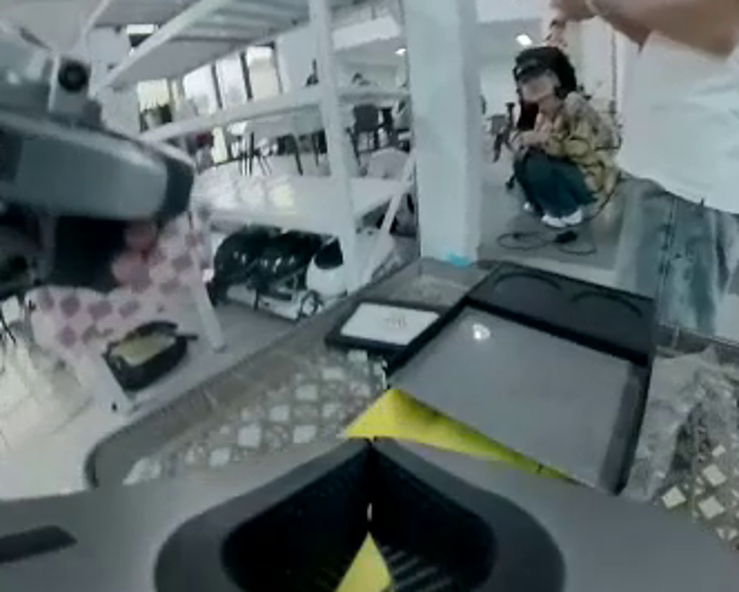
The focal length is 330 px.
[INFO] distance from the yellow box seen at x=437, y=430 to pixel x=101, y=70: 611.8 cm
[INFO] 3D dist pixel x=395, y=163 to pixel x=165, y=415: 158.0 cm
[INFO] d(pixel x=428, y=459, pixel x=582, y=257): 163.1 cm
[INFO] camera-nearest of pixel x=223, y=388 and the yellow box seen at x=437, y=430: the yellow box seen at x=437, y=430
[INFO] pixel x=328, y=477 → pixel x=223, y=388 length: 35.4 cm
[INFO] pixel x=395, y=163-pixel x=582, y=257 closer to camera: pixel x=582, y=257
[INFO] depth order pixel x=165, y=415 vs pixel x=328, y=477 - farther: pixel x=165, y=415
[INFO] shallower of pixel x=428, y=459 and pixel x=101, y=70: pixel x=428, y=459
